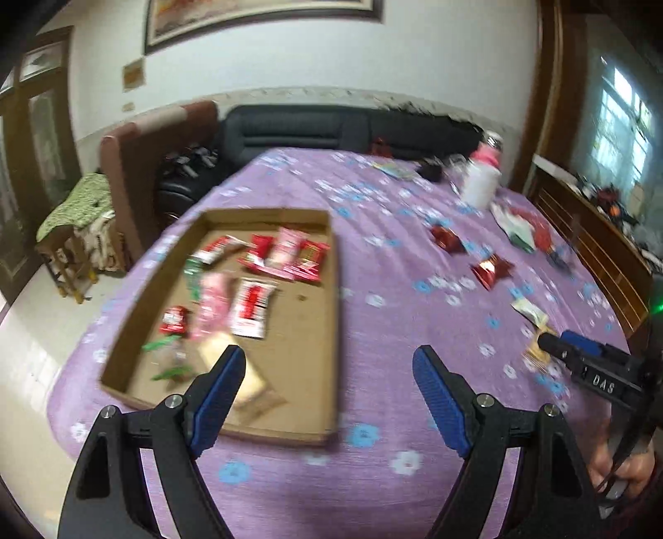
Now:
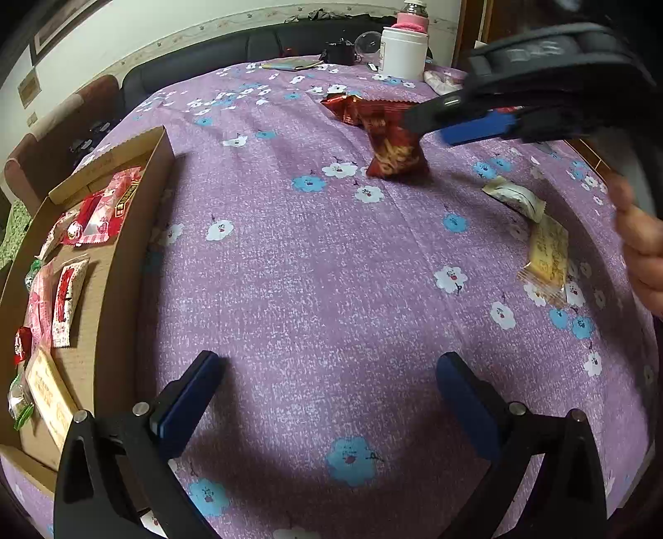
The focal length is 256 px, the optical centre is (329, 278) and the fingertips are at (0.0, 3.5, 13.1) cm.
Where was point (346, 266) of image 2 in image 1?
[441, 336]
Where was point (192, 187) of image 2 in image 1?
[351, 266]
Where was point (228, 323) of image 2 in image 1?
[387, 349]
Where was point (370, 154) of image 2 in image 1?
[454, 274]
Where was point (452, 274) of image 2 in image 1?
[488, 348]
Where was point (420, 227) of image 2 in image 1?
[476, 322]
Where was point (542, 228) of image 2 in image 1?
[541, 330]
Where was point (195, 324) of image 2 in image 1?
[367, 346]
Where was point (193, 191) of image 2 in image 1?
[353, 269]
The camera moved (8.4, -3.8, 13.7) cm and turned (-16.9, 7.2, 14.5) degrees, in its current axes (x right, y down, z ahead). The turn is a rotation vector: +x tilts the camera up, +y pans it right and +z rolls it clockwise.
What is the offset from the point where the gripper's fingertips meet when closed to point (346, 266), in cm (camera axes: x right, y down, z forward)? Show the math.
Same point in image 1: (441, 336)
Lens distortion: too large to triangulate
Estimated depth ≈ 14.0 cm
Right of the camera = (x - centre x) * depth / focal length = (346 - 329) * 14.0 / 256 = 0.9 cm
Down from the camera = (y - centre y) * depth / focal length = (266 - 278) * 14.0 / 256 = -0.7 cm
Offset = (right, down, depth) - fingertips = (0.9, -0.7, 14.0) - (0.0, 3.5, 13.1) = (0.9, -4.2, 0.9) cm
Between the fingers? no
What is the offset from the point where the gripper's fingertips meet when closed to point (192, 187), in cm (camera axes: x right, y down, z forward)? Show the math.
Same point in image 1: (351, 266)
Lens distortion: too large to triangulate
Estimated depth ≈ 18.0 cm
Right of the camera ≈ -11.4 cm
Down from the camera ≈ -7.6 cm
Offset = (right, down, depth) - fingertips = (-11.4, -7.6, 18.0) - (0.0, 3.5, 13.1) = (-11.4, -11.1, 4.9) cm
Between the fingers? no
